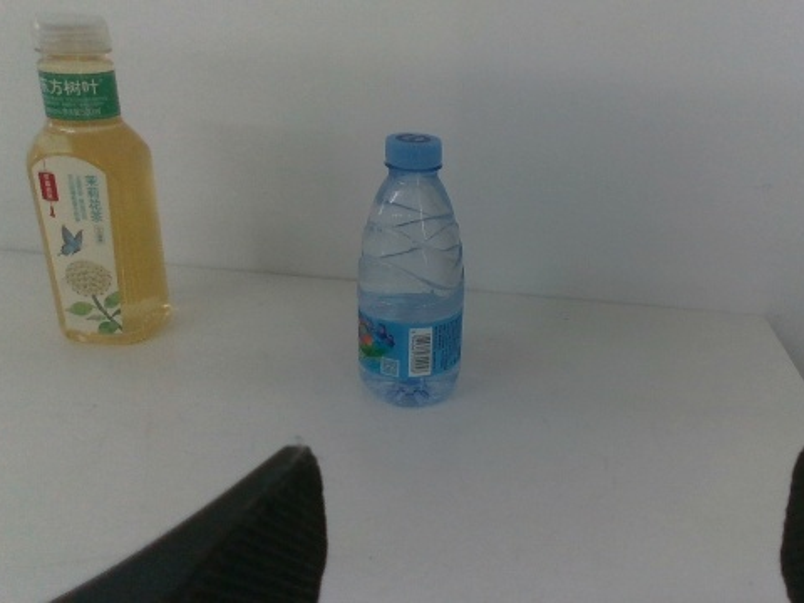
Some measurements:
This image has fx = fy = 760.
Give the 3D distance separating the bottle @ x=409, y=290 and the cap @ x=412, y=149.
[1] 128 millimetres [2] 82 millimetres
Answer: 2
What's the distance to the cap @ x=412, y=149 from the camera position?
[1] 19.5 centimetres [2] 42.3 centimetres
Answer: 2
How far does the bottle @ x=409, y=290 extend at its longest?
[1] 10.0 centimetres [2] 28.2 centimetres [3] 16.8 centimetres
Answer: 3
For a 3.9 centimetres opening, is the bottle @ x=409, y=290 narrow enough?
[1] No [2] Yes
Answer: 1
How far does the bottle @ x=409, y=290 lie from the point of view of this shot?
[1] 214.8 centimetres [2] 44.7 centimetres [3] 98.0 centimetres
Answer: 2
